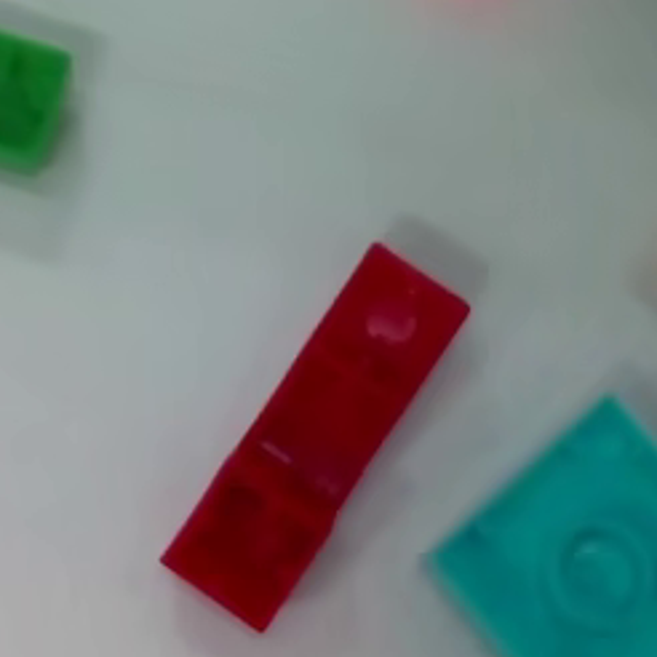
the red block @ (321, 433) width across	0.6 inches.
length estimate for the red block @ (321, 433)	1.9 inches.
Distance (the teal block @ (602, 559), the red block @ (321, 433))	1.5 inches.
